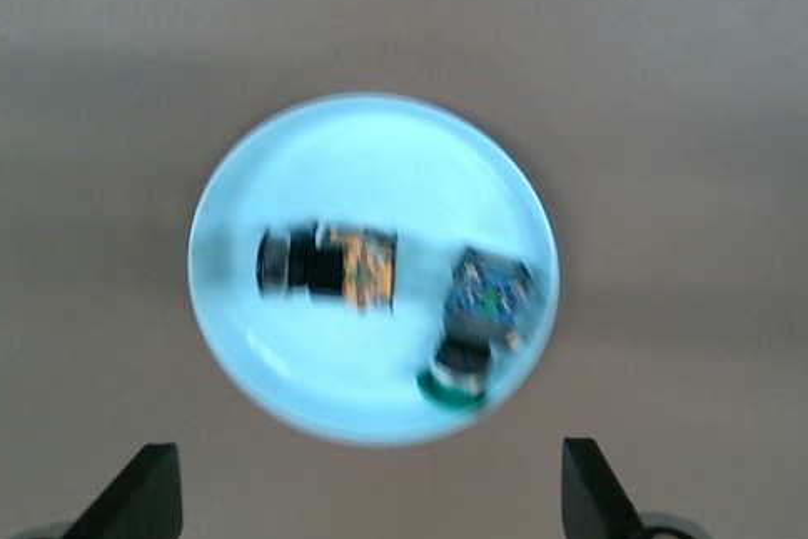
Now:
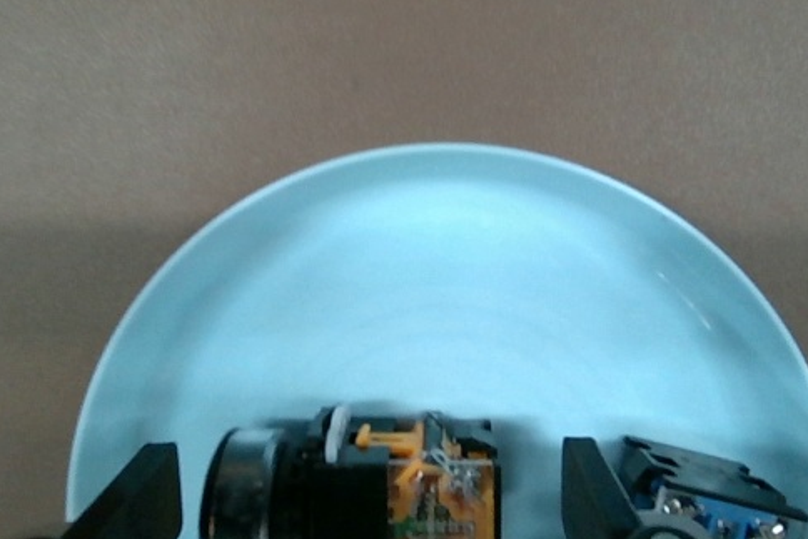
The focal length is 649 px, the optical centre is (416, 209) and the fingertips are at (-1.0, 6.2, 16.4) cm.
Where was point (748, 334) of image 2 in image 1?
[524, 199]
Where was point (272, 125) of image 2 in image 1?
[289, 74]
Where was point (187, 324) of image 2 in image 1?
[244, 177]
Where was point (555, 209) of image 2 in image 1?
[434, 131]
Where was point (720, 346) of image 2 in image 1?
[512, 203]
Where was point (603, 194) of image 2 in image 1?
[458, 127]
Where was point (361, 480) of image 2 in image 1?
[331, 255]
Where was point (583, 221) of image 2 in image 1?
[448, 138]
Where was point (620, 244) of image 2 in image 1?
[466, 151]
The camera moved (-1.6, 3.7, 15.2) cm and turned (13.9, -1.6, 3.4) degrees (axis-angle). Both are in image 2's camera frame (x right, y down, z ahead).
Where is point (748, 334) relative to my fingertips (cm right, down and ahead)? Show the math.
In image 1: (524, 199)
Lens distortion: small
Corrected for the turn = (524, 199) rotated by (-13.9, 1.6, -3.4) degrees = (550, 352)
Shift in x = 550 - 748 = -198 px
Pixels from centre = 550 - 416 = 134 px
Depth = (focal length × move right - pixels from centre × move ahead) / shift = (649 × (-1.6) - 134 × 15.2) / (-198) = (-1038.4 - 2036.8) / (-198) = -3075.2 / (-198) = 15.5 cm
Right of the camera = (x - centre x) × depth / focal length = (748 - 416) × 15.5 / 649 = 7.9 cm
Down from the camera = (y - centre y) × depth / focal length = (334 - 209) × 15.5 / 649 = 3.0 cm
Offset = (right, down, depth) - fingertips = (7.9, 3.0, 15.5) - (-1.0, 6.2, 16.4) = (8.9, -3.2, -0.9) cm
Between the fingers? no
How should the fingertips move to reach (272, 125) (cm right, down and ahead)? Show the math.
In image 1: (289, 74)
Lens distortion: small
Corrected for the turn = (289, 74) rotated by (-13.9, 1.6, -3.4) degrees = (307, 241)
Shift in y = 241 - 125 = 116 px
Pixels from centre = 241 - 209 = 32 px
Depth = (focal length × move down - pixels from centre × move ahead) / shift = (649 × 3.7 - 32 × 15.2) / 116 = (2401.3 - 486.4) / 116 = 1914.9 / 116 = 16.5 cm
Right of the camera = (x - centre x) × depth / focal length = (272 - 416) × 16.5 / 649 = -3.7 cm
Down from the camera = (y - centre y) × depth / focal length = (125 - 209) × 16.5 / 649 = -2.1 cm
Offset = (right, down, depth) - fingertips = (-3.7, -2.1, 16.5) - (-1.0, 6.2, 16.4) = (-2.7, -8.3, 0.1) cm
Between the fingers? no
